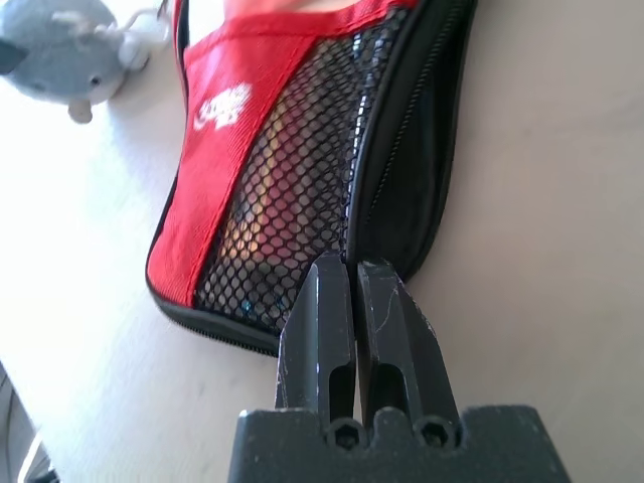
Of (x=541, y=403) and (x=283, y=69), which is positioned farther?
(x=283, y=69)

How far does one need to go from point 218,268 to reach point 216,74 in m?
0.076

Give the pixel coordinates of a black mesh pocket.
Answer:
(292, 180)

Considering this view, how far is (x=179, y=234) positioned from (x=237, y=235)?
0.028m

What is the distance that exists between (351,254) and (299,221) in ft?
0.064

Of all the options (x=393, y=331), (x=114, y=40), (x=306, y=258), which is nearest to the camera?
(x=393, y=331)

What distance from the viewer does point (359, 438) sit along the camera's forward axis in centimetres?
6.1

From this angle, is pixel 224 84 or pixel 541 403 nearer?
pixel 541 403

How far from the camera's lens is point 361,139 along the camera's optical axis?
4.62 inches

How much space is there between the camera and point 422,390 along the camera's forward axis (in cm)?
7.4

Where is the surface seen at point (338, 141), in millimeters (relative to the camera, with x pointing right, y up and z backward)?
(7, 31, -124)

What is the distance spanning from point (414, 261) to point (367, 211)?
0.075 ft

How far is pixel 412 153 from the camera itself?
128mm

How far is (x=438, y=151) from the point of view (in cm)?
12.7

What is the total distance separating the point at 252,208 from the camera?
12.6 cm

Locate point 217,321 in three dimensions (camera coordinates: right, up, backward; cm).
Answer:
(-3.2, -2.6, -12.6)

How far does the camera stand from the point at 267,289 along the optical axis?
121 mm

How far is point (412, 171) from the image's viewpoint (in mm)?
128
